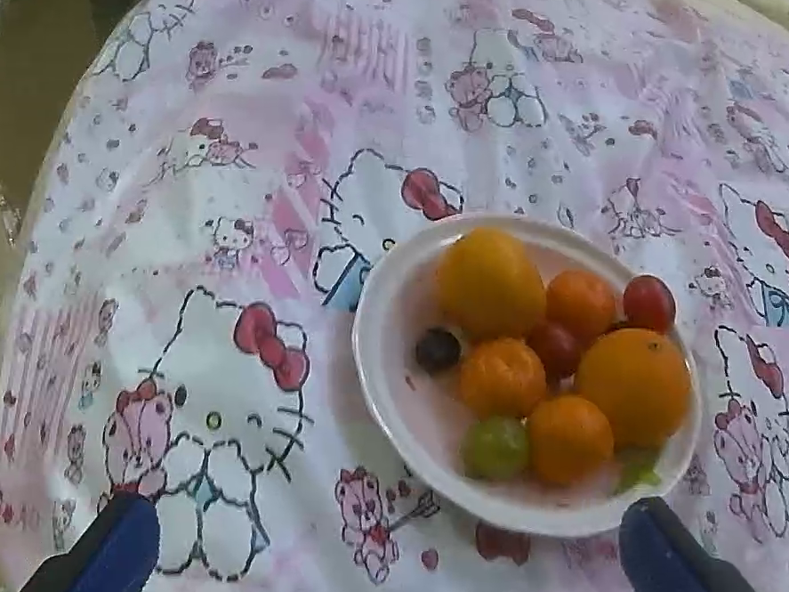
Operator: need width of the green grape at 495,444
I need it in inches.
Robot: 1.3in.
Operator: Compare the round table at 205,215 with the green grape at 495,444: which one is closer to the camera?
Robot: The green grape.
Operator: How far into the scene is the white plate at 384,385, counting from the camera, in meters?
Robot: 0.259m.
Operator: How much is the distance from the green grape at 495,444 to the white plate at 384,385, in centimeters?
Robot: 5.9cm.
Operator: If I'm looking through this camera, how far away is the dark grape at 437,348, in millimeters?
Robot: 281mm.
